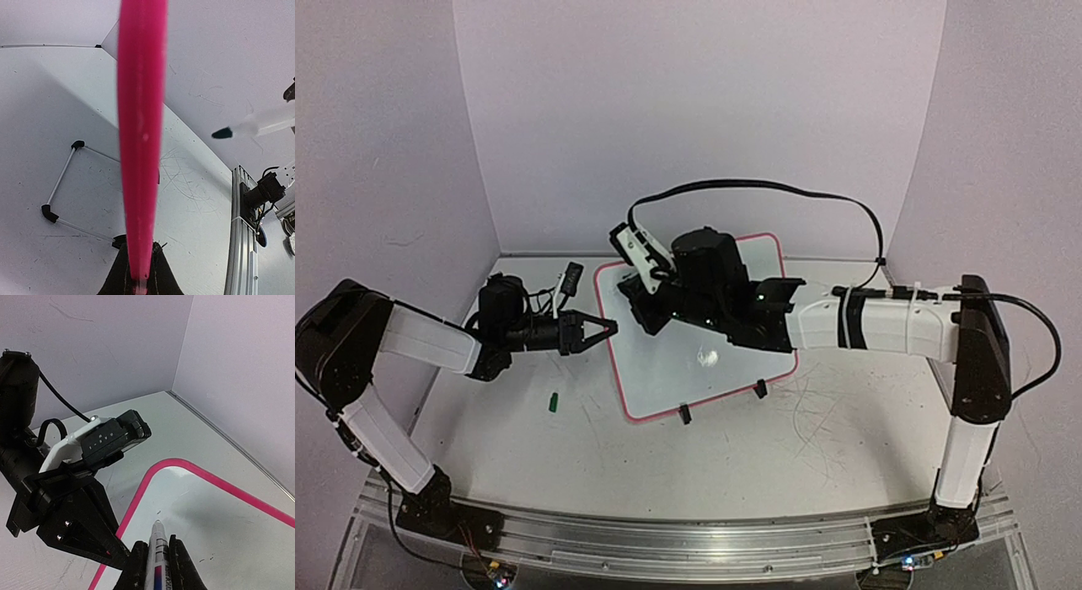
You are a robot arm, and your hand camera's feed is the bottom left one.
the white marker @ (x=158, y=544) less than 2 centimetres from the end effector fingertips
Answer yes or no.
yes
